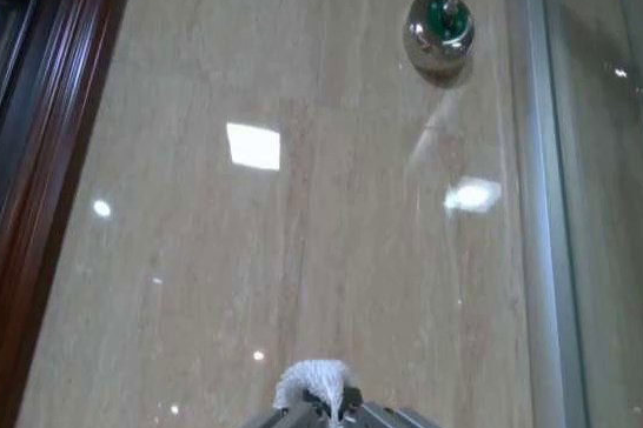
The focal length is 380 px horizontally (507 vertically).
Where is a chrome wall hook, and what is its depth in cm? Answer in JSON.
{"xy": [439, 28], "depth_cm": 47.4}
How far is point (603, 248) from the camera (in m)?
0.441
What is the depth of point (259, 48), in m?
0.469
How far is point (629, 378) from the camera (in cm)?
39.3
